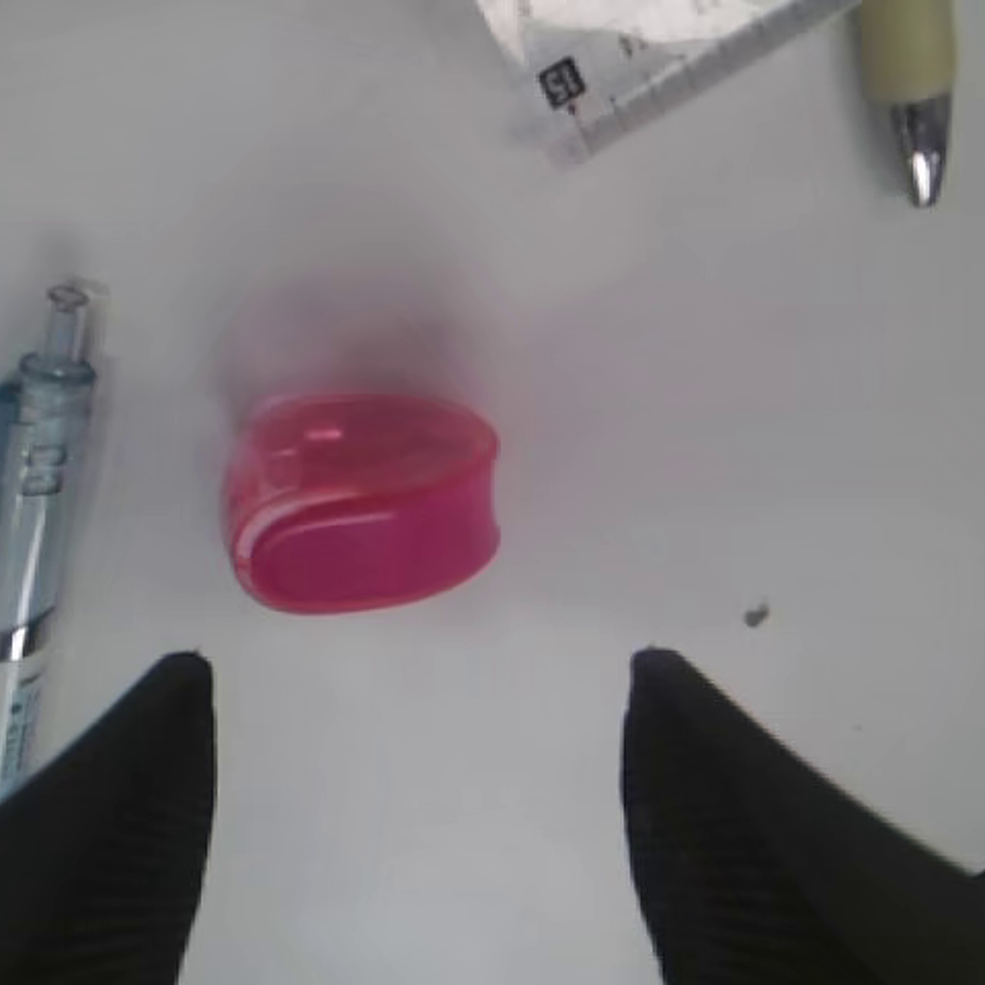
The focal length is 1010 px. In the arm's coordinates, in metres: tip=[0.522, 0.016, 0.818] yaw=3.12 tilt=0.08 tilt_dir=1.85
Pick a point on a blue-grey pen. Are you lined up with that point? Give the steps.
Blue-grey pen: pixel (29, 440)
Where the gripper would land: (417, 625)
Error right in the image ~ -0.057 m
Error up in the image ~ 0.018 m
Image right, in the arm's axes = (cos(yaw), sin(yaw)) = (cos(3.12), sin(3.12)) = (-1.000, 0.022)
Image up, in the arm's axes = (-sin(yaw), cos(yaw)) = (-0.022, -1.000)
Move = error right * image right + error up * image up = -0.057 * (-1.000, 0.022) + 0.018 * (-0.022, -1.000) = (0.057, -0.019) m
Target = tip + move = (0.522, 0.016) + (0.057, -0.019) = (0.579, -0.003) m
Distance to move = sqrt(0.057**2 + (-0.019)**2) = 0.060 m
Lined up (within 0.02 m)? 0.060 >= 0.02, so no
